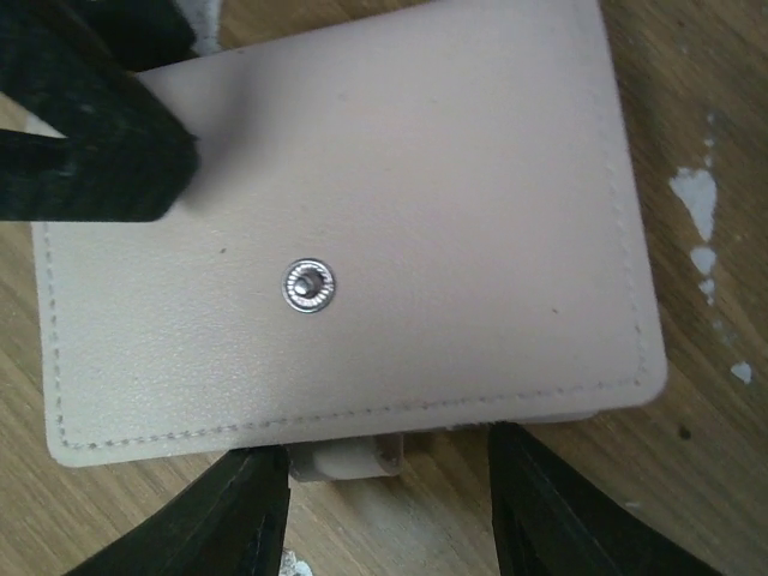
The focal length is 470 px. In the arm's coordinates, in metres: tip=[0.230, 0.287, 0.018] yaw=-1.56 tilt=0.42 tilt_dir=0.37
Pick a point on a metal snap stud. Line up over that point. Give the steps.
Metal snap stud: at (309, 286)
Spot straight below the gripper: (388, 451)
Gap right in the image ≈ -0.011 m
Gap up in the image ≈ 0.035 m
Image right, in the arm's axes = (cos(yaw), sin(yaw)) = (cos(-1.56), sin(-1.56)) = (0.011, -1.000)
Image up, in the arm's axes = (-sin(yaw), cos(yaw)) = (1.000, 0.011)
Move = gap right × image right + gap up × image up = -0.011 × (0.011, -1.000) + 0.035 × (1.000, 0.011) = (0.035, 0.011) m
Goal = tip + move = (0.230, 0.287) + (0.035, 0.011) = (0.265, 0.298) m
Distance to move = √(0.035² + 0.011²) = 0.037 m
Lined up before moving (within 0.02 m)? 0.037 ≥ 0.02, so no
